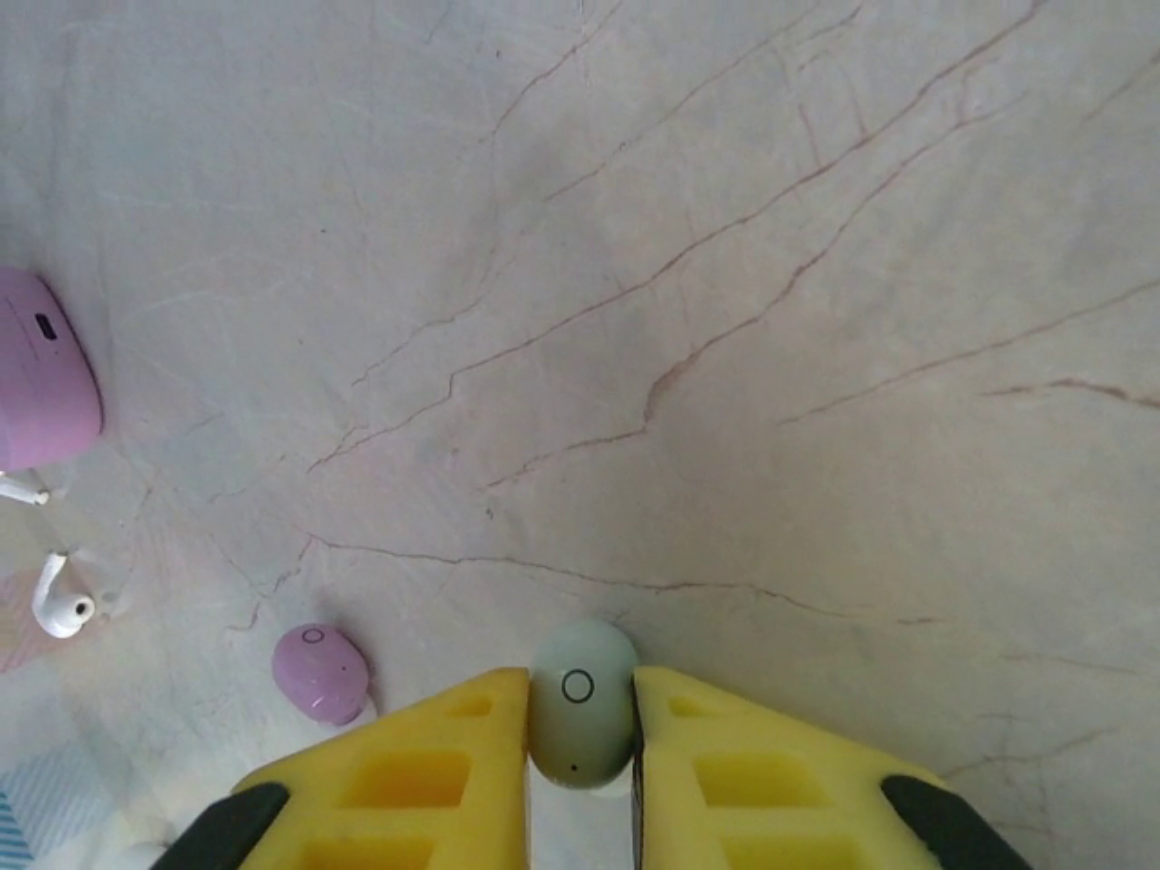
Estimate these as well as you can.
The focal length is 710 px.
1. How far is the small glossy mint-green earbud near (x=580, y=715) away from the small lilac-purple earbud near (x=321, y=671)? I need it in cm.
7.7 cm
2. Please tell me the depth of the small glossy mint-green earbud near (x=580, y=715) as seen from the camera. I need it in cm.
Estimated at 8.3 cm.
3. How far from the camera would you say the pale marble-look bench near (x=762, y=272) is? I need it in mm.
Approximately 73 mm.
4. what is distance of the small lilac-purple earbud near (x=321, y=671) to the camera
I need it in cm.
Close to 14.0 cm.
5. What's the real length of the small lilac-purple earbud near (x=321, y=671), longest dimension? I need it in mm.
It's about 22 mm long.
